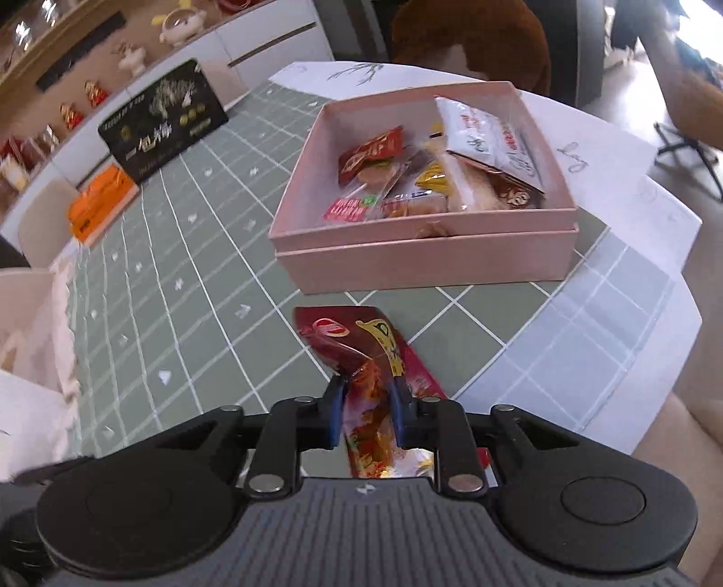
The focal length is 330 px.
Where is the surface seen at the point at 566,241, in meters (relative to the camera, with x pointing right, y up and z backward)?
(0.123, 0.039, -0.179)

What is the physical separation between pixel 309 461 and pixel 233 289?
174 mm

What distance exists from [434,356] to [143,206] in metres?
0.538

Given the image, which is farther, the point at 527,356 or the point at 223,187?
the point at 223,187

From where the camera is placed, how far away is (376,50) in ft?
8.273

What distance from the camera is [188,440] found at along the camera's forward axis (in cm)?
6.9

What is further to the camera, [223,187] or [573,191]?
[223,187]

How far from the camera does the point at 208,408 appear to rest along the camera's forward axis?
0.236m

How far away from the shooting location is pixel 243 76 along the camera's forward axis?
1109 millimetres

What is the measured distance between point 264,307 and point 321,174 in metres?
0.131

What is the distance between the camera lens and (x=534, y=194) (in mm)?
227

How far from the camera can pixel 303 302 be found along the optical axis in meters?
0.265

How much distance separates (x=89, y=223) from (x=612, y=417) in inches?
29.75

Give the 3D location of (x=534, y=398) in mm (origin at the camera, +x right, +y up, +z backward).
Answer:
(102, -57, -181)

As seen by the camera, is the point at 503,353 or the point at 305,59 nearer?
the point at 503,353

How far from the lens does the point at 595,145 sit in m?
0.261

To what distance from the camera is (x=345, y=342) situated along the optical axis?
13.9cm
